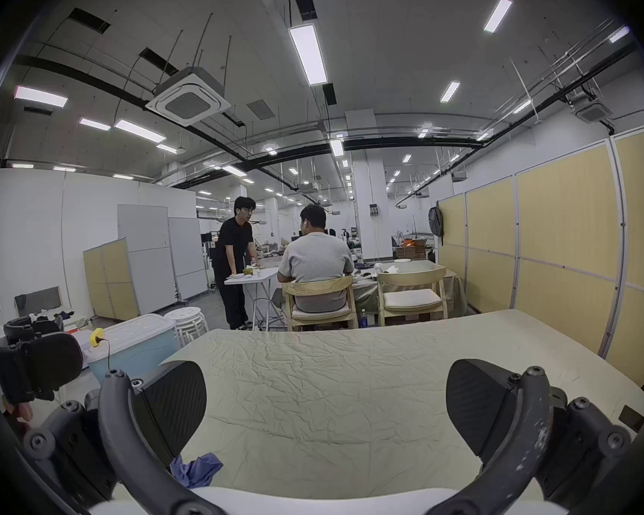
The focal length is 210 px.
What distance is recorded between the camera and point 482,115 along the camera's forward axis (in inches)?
214.62

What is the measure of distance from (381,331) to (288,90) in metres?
6.419

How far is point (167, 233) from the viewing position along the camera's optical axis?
3577 mm

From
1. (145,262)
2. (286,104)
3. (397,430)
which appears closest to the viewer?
(397,430)

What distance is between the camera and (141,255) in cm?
292.3

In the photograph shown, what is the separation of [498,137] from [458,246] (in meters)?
5.734

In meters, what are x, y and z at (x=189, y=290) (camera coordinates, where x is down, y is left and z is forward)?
(0.704, 2.882, 4.061)

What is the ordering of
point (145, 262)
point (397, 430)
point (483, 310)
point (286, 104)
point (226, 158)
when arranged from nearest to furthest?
1. point (397, 430)
2. point (483, 310)
3. point (145, 262)
4. point (286, 104)
5. point (226, 158)

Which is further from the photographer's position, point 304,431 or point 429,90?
point 429,90

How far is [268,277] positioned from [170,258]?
3.083 meters

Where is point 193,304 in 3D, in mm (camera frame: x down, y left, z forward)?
(951, 2599, 3775)

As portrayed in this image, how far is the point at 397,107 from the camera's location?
5.976m

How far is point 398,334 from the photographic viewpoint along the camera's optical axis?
101.9 centimetres

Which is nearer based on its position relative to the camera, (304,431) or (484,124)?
(304,431)

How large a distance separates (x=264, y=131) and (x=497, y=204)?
25.853 ft

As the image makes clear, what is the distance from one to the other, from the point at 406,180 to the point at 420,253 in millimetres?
3328

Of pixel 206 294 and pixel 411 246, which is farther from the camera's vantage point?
pixel 411 246

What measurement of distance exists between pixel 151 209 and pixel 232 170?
11.649ft

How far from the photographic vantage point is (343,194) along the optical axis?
829.7 cm

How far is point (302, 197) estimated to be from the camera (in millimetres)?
8536

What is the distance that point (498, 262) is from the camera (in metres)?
1.541

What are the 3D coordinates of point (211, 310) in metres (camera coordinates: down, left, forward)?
(0.924, 1.958, 3.396)

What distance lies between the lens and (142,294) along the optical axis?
112.83 inches
